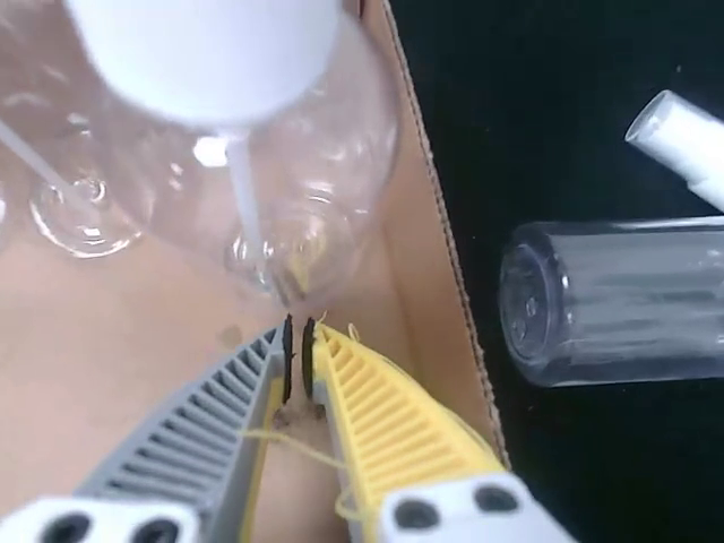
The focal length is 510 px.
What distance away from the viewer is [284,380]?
0.122 m

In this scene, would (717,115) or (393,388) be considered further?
(717,115)

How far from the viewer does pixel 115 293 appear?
0.508 ft

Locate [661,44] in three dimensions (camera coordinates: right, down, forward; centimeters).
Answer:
(11.0, -7.7, 18.1)

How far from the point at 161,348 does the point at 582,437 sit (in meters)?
0.125

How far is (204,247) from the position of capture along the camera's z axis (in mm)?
157

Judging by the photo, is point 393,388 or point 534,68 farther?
point 534,68

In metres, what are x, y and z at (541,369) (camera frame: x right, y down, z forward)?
(0.047, 0.026, 0.127)

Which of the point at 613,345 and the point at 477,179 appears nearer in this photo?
the point at 613,345

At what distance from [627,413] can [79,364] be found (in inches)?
6.31

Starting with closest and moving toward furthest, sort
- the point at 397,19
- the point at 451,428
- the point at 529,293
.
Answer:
the point at 451,428, the point at 529,293, the point at 397,19

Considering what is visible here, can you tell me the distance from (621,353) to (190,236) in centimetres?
12.1

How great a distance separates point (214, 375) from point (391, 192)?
84 millimetres

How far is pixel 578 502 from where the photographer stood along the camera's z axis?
0.478ft

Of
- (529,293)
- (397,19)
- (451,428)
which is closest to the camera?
(451,428)

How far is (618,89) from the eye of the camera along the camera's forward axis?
6.93 inches

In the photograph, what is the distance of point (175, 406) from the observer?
0.098 metres

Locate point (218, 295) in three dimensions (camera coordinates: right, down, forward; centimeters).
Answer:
(-3.9, 0.9, 15.5)

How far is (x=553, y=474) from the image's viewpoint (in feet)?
0.484

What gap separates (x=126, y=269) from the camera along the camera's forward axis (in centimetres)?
15.7

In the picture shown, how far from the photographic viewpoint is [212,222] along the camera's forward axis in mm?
154

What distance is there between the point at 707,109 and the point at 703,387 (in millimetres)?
95

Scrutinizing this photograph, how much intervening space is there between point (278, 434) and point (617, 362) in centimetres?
8.5
